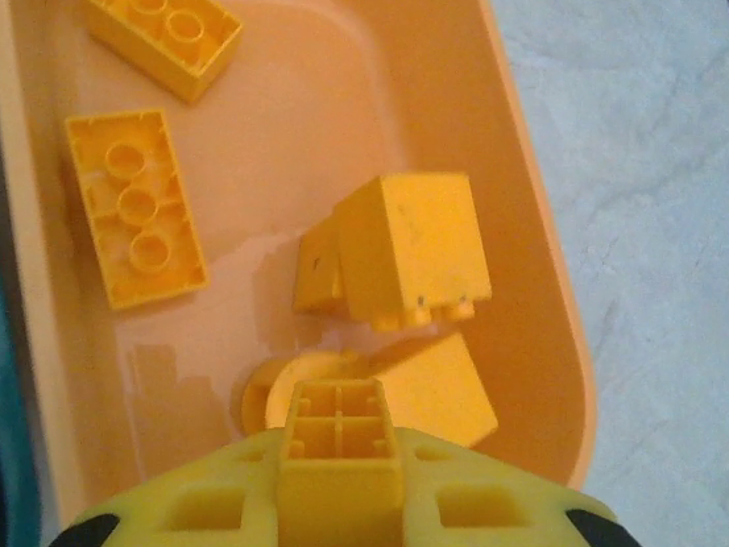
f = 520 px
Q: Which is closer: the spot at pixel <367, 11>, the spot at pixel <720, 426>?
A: spot at pixel <367, 11>
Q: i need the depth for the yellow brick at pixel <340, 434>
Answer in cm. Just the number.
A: 7.4
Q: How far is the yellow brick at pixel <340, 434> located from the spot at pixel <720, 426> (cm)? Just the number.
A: 32.4
